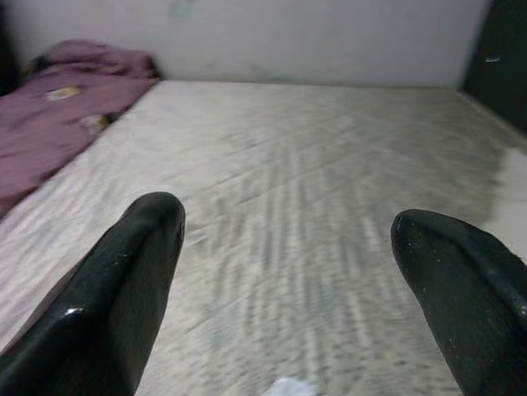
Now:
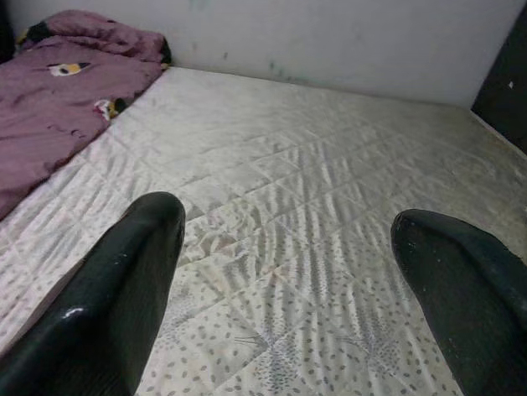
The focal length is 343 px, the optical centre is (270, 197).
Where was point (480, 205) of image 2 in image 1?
[452, 179]
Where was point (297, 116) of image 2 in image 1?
[276, 113]
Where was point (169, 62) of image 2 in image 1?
[158, 77]
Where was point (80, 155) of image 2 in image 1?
[68, 165]
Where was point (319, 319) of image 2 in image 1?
[269, 289]
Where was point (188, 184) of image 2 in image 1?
[163, 185]
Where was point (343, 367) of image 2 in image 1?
[285, 329]
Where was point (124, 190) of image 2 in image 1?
[102, 192]
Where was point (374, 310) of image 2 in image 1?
[324, 279]
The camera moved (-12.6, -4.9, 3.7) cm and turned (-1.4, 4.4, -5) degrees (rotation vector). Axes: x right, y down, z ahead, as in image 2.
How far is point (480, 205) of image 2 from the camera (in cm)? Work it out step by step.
Match in image 1: (452, 179)
Lens distortion: small
Without the rotation = (452, 179) rotated by (1.4, -4.4, 5) degrees = (421, 186)
Shift in x = 421 − 480 = -59 px
Pixels from centre = 421 − 270 = 151 px
Depth = (focal length × move right − pixels from centre × move ahead) / shift = (343 × (-12.6) − 151 × 3.7) / (-59) = (-4321.8 − 558.7) / (-59) = -4880.5 / (-59) = 82.7 cm
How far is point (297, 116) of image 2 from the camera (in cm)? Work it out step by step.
Match in image 1: (276, 113)
Lens distortion: small
Without the rotation = (276, 113) rotated by (1.4, -4.4, 5) degrees = (257, 104)
Shift in x = 257 − 297 = -40 px
Pixels from centre = 257 − 270 = -13 px
Depth = (focal length × move right − pixels from centre × move ahead) / shift = (343 × (-12.6) − (-13) × 3.7) / (-40) = (-4321.8 − (-48.1)) / (-40) = -4273.7 / (-40) = 106.8 cm
